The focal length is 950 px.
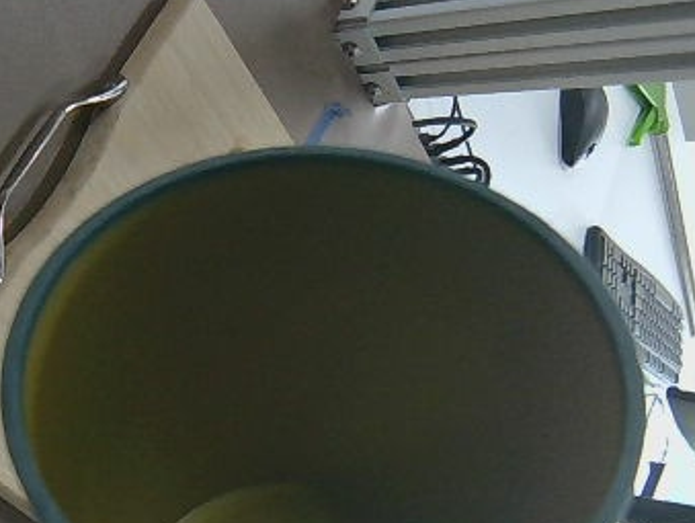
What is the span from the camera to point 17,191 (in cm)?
38.0

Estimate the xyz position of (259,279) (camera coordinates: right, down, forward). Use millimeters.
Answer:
(-14, 3, 148)

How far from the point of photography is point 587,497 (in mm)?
123

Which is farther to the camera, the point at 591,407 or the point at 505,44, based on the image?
the point at 505,44

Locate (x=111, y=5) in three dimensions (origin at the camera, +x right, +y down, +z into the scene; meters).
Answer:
(-0.105, -0.114, 0.427)

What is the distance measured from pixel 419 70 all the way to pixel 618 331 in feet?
1.503

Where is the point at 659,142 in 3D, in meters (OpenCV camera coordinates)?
(0.441, -0.167, 1.438)

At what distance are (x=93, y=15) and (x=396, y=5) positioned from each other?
202mm

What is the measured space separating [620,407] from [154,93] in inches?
13.60

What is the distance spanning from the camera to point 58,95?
40.3 cm

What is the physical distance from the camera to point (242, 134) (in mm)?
486

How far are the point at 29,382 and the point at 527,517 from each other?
0.074 meters

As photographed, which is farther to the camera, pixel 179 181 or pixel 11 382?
pixel 179 181

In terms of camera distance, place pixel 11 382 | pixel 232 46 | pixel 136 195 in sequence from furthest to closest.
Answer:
pixel 232 46, pixel 136 195, pixel 11 382

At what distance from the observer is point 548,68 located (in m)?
0.529

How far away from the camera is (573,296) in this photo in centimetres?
12.8

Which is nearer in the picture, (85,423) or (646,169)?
(85,423)

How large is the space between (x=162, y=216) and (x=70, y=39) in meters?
0.302

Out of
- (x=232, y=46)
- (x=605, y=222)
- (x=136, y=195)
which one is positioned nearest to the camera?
(x=136, y=195)

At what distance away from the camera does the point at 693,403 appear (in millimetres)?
1111

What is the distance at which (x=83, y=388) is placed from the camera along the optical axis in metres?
0.138

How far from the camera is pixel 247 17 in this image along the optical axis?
1.659 ft

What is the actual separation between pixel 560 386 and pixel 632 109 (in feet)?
4.172
